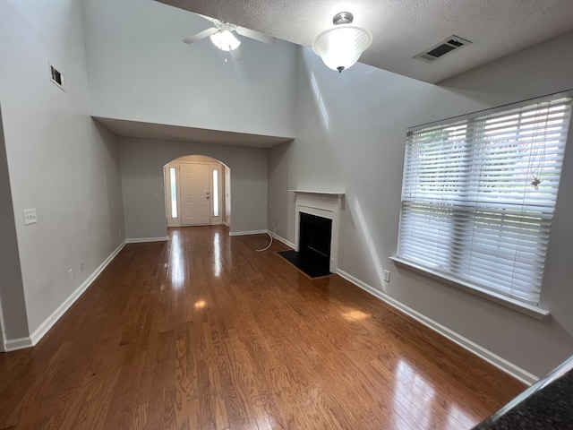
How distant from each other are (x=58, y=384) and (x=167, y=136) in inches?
168

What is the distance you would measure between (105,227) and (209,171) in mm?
3860

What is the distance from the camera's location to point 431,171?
2.17 meters

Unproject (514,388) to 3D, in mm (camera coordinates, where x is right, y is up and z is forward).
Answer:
(1502, -1142, 1545)

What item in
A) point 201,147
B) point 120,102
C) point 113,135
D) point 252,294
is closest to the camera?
point 252,294

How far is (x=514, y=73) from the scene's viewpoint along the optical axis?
1.61m

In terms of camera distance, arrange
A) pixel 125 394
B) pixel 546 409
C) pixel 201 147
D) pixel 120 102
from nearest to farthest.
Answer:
pixel 546 409 < pixel 125 394 < pixel 120 102 < pixel 201 147

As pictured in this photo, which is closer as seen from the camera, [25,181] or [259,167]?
[25,181]

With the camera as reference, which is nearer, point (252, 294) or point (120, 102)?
point (252, 294)

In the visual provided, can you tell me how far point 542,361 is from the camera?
1.53m

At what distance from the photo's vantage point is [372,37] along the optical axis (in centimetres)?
133

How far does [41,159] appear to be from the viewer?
2041 millimetres

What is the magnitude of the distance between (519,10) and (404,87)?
48.0 inches

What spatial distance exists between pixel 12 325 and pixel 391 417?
2.77 metres

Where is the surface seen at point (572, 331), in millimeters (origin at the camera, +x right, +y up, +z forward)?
(1719, -697, 1408)

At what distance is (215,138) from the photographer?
479 cm

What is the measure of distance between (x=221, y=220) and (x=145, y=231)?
104 inches

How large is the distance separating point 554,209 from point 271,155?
506 cm

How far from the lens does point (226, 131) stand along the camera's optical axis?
13.5 ft

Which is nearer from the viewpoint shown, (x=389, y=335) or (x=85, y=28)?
(x=389, y=335)

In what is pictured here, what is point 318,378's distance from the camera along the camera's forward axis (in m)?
1.60

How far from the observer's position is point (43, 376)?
157cm

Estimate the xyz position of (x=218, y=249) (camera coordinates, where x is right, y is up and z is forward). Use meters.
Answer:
(-1.35, -0.69, 4.69)
